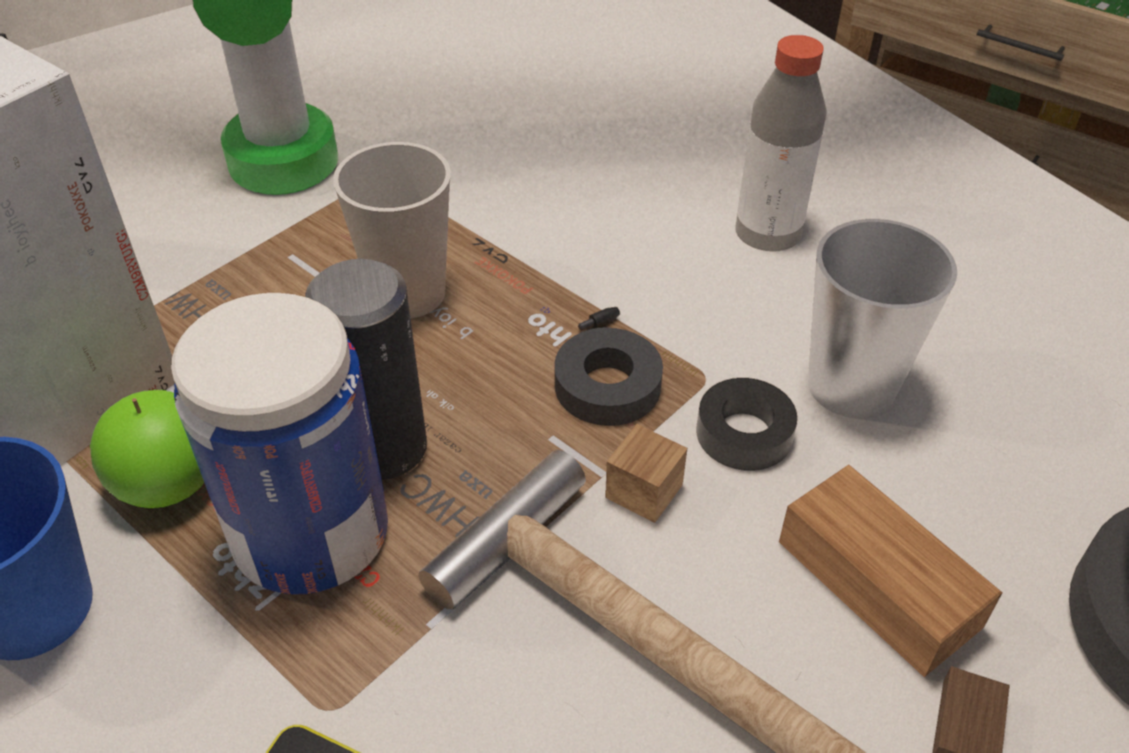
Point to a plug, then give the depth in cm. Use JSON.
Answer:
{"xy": [600, 318], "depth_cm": 73.8}

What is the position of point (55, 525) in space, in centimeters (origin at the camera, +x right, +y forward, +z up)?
(-24.5, 52.4, -7.1)

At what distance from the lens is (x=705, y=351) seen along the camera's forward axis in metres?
0.730

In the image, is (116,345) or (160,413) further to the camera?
(116,345)

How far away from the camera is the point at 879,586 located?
0.561 metres

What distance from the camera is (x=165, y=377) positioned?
697 millimetres

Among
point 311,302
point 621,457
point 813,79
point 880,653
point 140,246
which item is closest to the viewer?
point 311,302

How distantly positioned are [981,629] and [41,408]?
0.538m

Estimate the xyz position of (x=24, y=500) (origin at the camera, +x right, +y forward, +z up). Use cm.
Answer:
(-28.8, 58.1, -6.6)

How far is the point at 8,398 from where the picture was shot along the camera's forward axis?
0.606 m

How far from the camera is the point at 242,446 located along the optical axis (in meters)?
0.501

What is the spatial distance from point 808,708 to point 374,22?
76.0 cm

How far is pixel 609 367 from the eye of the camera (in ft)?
2.353

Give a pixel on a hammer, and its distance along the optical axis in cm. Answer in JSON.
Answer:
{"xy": [617, 607], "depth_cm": 56.5}

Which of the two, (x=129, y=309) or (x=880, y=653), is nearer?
(x=880, y=653)

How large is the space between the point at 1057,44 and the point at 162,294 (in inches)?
60.84

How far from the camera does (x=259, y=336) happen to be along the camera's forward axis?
20.59 inches

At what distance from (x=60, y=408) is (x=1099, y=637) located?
0.585 meters

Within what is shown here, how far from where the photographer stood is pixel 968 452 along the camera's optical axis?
669 millimetres
